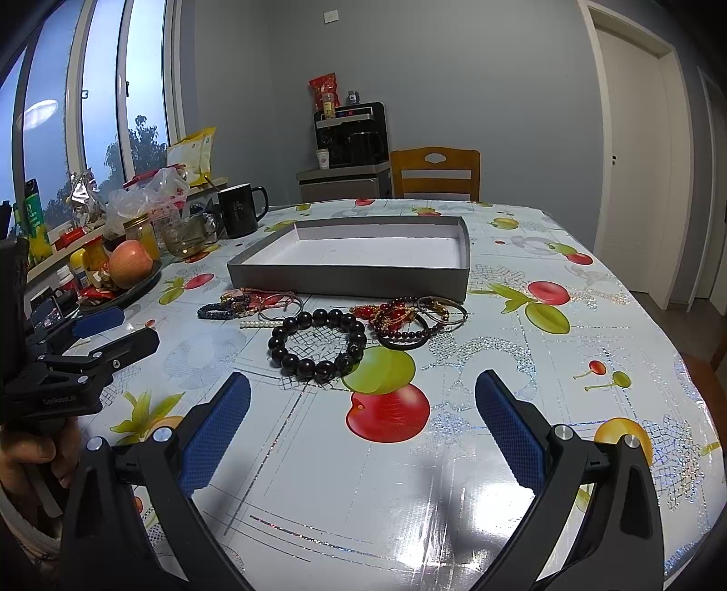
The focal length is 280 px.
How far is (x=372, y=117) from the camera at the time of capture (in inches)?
47.98

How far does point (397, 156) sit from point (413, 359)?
1206 millimetres

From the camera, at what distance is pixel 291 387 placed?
0.195 m

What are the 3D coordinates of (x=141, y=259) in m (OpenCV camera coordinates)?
(-0.385, -0.068, 0.378)

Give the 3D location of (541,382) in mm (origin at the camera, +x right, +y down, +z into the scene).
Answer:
(130, 60, 164)

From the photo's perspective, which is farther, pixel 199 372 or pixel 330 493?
pixel 199 372

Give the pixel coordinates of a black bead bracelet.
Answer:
(318, 369)

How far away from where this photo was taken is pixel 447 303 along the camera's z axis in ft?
0.870

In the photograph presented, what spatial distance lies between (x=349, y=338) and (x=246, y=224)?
473 mm

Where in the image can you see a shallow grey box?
[350, 277]

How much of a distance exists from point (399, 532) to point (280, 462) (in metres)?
0.079

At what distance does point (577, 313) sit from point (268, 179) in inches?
65.63

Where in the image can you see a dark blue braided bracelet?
(218, 310)

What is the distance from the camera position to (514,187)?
125.8cm

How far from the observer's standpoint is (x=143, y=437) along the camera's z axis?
0.479 feet

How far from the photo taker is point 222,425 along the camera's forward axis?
0.273ft

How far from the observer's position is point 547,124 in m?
1.007

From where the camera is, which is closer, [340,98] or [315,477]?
[315,477]

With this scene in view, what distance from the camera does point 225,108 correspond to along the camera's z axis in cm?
105.8

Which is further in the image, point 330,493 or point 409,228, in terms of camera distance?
point 409,228
